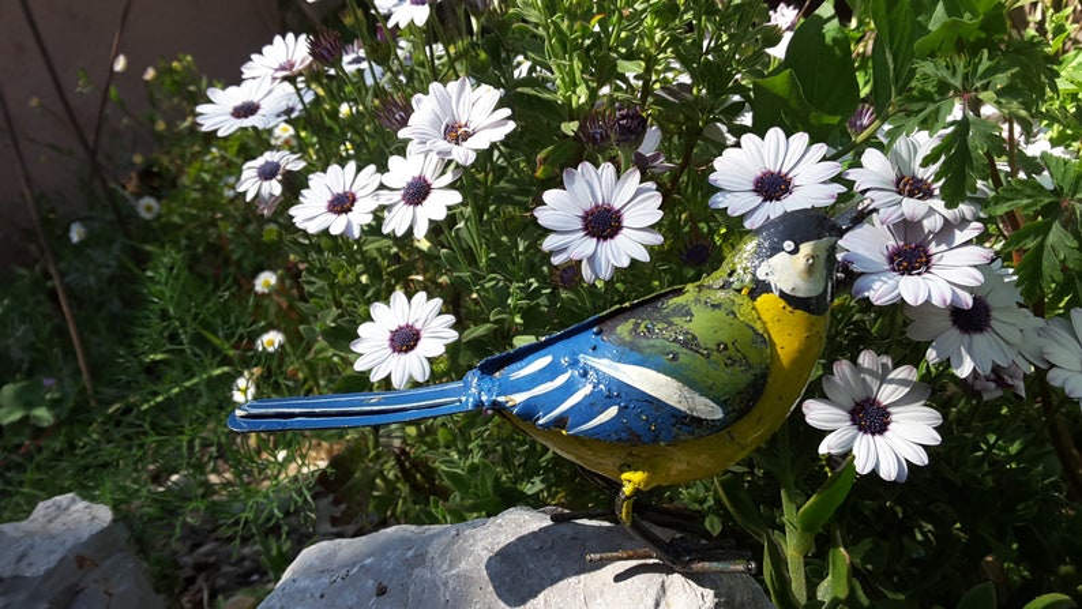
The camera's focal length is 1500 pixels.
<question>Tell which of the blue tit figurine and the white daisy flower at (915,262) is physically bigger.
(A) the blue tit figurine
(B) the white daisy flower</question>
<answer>(A) the blue tit figurine</answer>
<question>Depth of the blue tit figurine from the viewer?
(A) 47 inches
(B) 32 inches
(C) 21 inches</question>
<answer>(C) 21 inches</answer>
